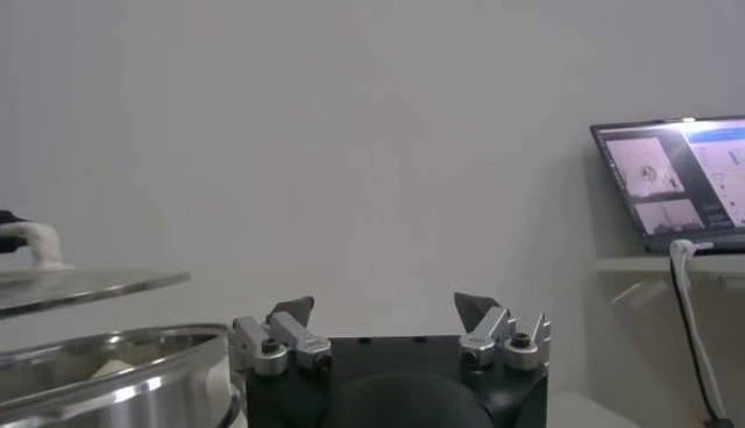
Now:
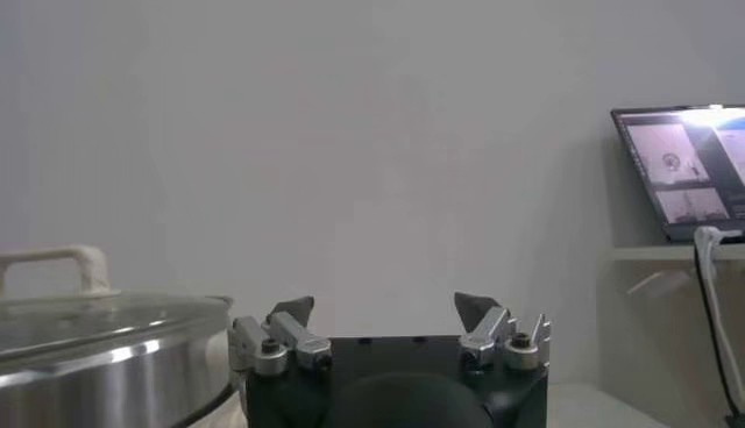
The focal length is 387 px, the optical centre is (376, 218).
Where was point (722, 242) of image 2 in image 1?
[695, 254]
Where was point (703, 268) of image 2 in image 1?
[679, 279]
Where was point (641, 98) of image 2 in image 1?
[619, 113]
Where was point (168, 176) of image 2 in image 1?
[160, 200]
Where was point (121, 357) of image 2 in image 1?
[124, 397]
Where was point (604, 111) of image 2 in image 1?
[585, 126]
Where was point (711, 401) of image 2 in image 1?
[694, 404]
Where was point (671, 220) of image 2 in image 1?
[649, 231]
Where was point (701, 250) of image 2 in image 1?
[676, 262]
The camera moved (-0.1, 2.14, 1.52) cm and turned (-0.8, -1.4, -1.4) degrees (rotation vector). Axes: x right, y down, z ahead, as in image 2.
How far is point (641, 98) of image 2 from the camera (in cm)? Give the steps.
Match in image 1: (619, 113)
Lens distortion: small
Without the rotation = (619, 113) rotated by (0.8, 1.4, 1.4) degrees = (636, 112)
Shift in y = 112 - 98 = 14 px
Pixels from centre = 112 - 218 = -106 px
Depth = (focal length * move down - pixels from centre * move ahead) / shift = (387 * 2.14 - (-106) * 1.52) / 14 = (828.18 - (-161.12)) / 14 = 989.3 / 14 = 70.7 cm
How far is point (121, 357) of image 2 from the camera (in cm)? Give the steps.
Match in image 1: (124, 397)
Lens distortion: small
Without the rotation = (124, 397) rotated by (0.8, 1.4, 1.4) degrees = (135, 382)
Shift in y = 382 - 357 = 25 px
Pixels from centre = 382 - 218 = 164 px
Depth = (focal length * move down - pixels from centre * move ahead) / shift = (387 * 2.14 - 164 * 1.52) / 25 = (828.18 - 249.28) / 25 = 578.9 / 25 = 23.2 cm
